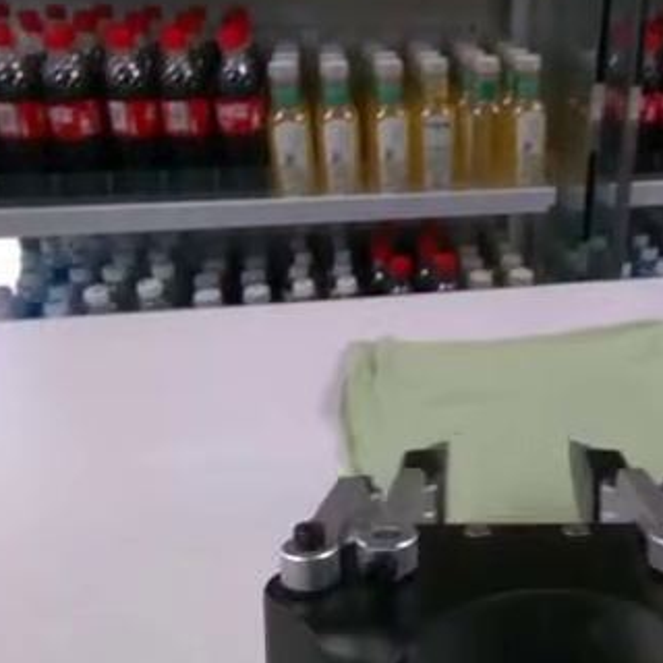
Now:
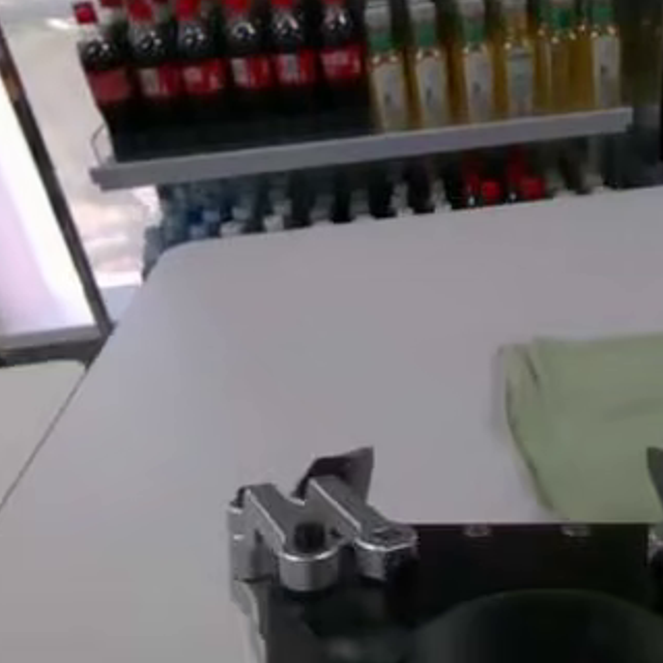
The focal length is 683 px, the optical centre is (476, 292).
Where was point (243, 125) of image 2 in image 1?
[119, 176]
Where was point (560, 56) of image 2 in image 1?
[482, 129]
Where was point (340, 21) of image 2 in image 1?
[240, 71]
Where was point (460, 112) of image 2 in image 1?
[371, 180]
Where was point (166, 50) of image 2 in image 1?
[30, 85]
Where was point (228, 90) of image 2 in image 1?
[103, 136]
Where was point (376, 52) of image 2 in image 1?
[279, 108]
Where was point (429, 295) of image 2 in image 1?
[296, 416]
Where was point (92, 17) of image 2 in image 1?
out of view
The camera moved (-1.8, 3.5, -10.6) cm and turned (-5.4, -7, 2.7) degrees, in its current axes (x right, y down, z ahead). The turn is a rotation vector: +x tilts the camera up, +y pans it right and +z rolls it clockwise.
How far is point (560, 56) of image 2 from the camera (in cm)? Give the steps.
In image 1: (482, 129)
Lens distortion: small
Corrected for the turn = (482, 129) rotated by (5.4, 7, -2.7) degrees = (558, 55)
Disparity in x = 558 - 560 = -2 px, too small to triangulate
Depth ~ 112.3 cm
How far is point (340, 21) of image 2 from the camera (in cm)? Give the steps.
In image 1: (240, 71)
Lens distortion: small
Corrected for the turn = (240, 71) rotated by (5.4, 7, -2.7) degrees = (312, 16)
Disparity in x = 312 - 340 = -28 px
Pixels from centre = 312 - 476 = -164 px
Depth = (focal length * move right - pixels from centre * move ahead) / disparity = (683 * (-1.8) - (-164) * (-10.6)) / (-28) = (-1229.4 - 1738.4) / (-28) = -2967.8 / (-28) = 106.0 cm
